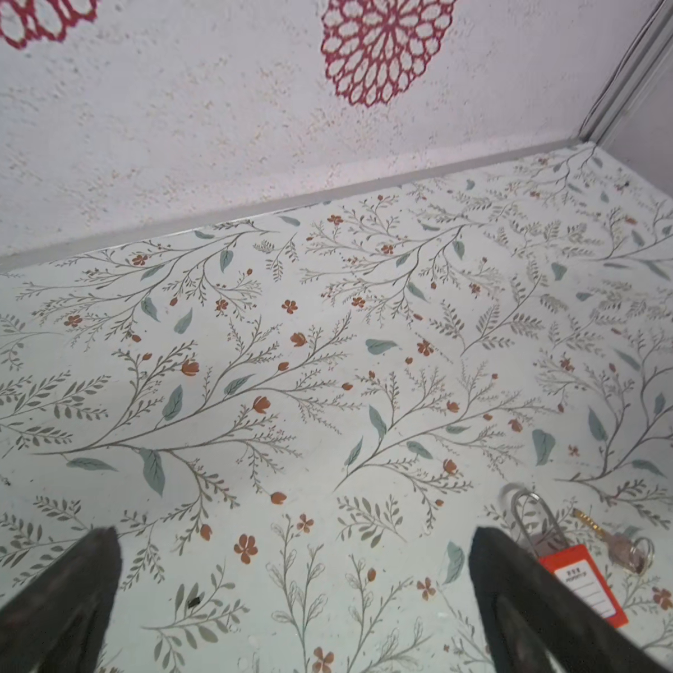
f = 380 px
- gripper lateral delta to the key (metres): right 0.26
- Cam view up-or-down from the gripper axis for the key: down
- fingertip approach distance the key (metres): 0.12
